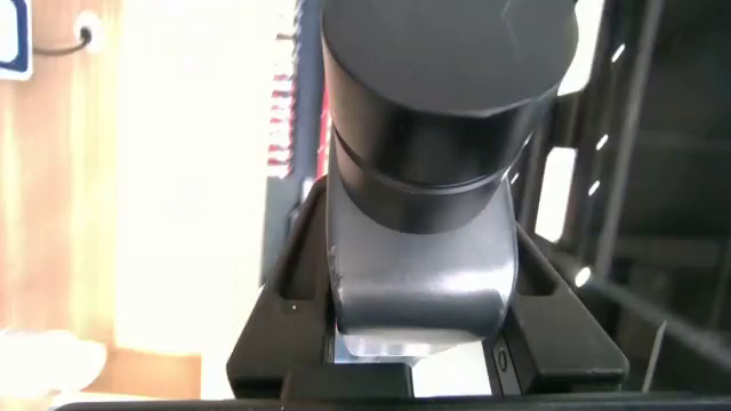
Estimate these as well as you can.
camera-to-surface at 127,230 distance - 59 centimeters
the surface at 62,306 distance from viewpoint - 52 centimeters
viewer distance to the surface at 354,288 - 7 centimeters
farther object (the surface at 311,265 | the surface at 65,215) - the surface at 65,215
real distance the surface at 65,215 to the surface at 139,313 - 20 centimeters
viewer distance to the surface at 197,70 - 56 centimeters
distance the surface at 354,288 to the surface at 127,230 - 64 centimeters
